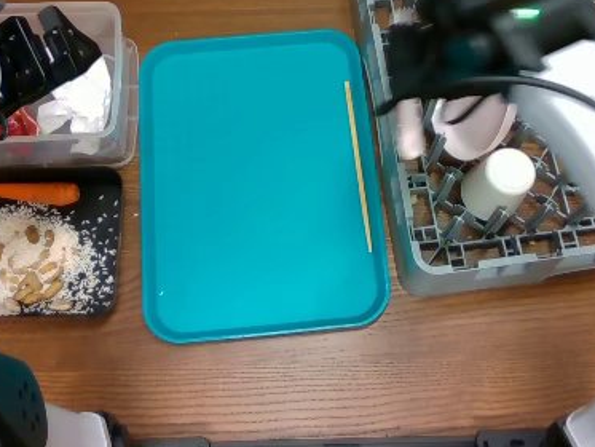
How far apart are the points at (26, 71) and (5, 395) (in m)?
0.30
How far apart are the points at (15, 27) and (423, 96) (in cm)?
36.5
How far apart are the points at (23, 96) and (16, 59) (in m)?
0.03
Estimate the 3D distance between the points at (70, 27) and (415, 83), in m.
0.32
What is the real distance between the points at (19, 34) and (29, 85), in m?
0.04
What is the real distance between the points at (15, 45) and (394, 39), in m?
0.34
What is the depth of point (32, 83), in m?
0.64
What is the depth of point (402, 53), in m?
0.66
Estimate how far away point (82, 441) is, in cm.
62.8
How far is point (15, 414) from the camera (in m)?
0.44
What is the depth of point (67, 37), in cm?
64.6
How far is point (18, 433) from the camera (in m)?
0.44
